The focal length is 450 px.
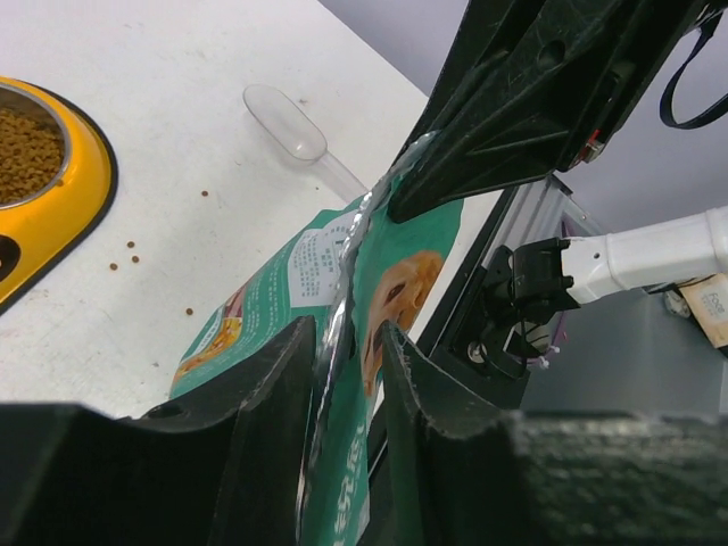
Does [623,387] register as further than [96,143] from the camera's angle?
Yes

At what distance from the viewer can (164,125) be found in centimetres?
52.8

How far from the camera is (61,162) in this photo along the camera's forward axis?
0.44 metres

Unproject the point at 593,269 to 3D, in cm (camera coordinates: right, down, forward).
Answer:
(24.2, -1.0, 46.5)

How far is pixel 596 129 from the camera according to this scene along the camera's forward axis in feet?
0.61

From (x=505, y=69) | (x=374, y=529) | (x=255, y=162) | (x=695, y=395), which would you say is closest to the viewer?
(x=505, y=69)

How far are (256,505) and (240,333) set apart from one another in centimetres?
25.0

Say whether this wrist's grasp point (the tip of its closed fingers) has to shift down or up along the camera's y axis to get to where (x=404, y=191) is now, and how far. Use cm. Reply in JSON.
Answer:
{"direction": "up", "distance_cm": 5.1}

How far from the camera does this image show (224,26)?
2.008 ft

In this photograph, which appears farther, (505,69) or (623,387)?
(623,387)

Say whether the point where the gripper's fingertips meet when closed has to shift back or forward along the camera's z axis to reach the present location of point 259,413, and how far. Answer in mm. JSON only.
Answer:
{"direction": "back", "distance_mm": 74}

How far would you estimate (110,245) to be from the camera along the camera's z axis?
1.511ft

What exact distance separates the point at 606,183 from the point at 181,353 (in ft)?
2.28

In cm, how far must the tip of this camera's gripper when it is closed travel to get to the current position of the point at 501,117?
9.5

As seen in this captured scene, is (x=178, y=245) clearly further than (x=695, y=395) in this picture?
No

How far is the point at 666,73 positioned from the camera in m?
0.58

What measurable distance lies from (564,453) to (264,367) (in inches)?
3.03

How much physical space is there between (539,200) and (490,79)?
2.122 feet

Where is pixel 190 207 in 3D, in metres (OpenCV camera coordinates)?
(-0.195, -0.080, 0.508)

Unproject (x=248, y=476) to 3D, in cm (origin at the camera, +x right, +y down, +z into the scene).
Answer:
(-1.7, 3.0, 6.8)

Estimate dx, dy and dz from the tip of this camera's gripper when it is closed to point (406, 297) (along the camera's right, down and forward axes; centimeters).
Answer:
(3.1, -0.6, 10.6)

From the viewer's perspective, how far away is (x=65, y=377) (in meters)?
0.41

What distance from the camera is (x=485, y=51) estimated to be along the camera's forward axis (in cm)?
16.2

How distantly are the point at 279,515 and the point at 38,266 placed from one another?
44.3cm

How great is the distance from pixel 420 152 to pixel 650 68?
3.50 inches

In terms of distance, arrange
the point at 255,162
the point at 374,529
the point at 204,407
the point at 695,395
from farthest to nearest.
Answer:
the point at 695,395 → the point at 255,162 → the point at 374,529 → the point at 204,407

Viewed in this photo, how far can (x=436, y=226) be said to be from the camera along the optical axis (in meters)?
0.22
